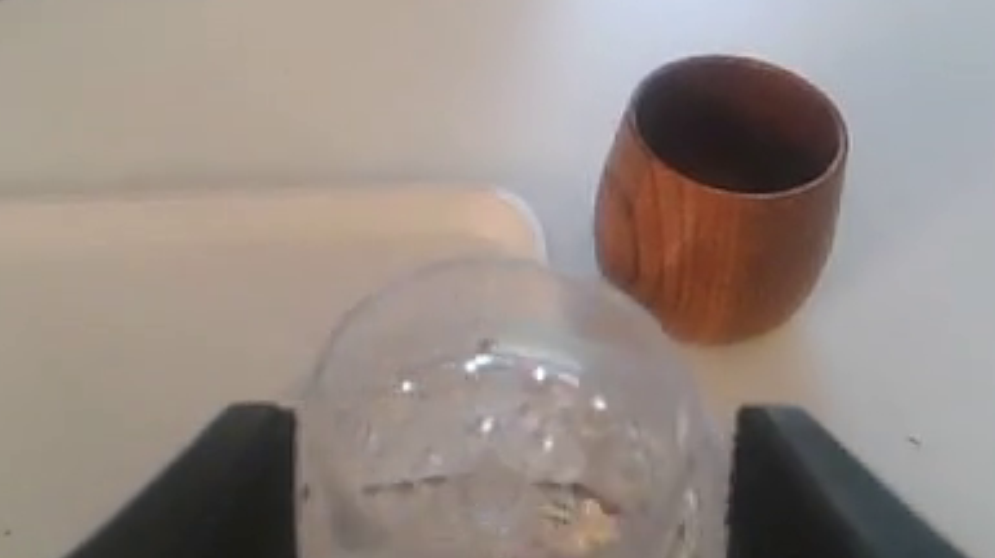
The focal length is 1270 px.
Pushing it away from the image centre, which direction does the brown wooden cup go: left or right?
right
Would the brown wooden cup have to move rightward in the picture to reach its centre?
no
